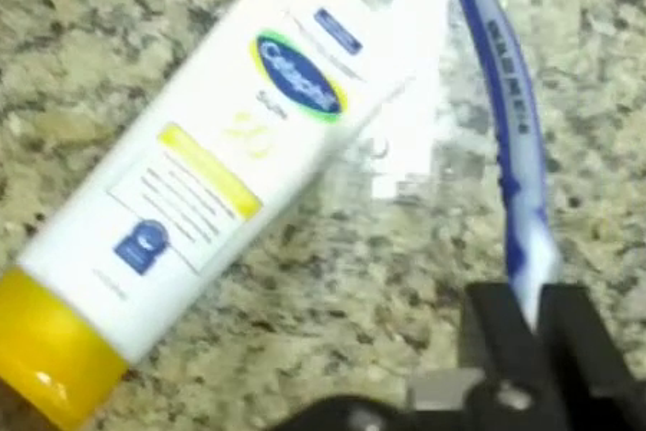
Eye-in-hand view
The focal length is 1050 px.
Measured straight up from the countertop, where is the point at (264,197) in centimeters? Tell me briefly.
Measured up from the countertop, the point at (264,197) is at 1.8 centimeters.
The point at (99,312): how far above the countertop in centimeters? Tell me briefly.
Measured up from the countertop, the point at (99,312) is at 3.1 centimeters.
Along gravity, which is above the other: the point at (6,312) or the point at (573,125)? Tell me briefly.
The one that's higher is the point at (6,312).
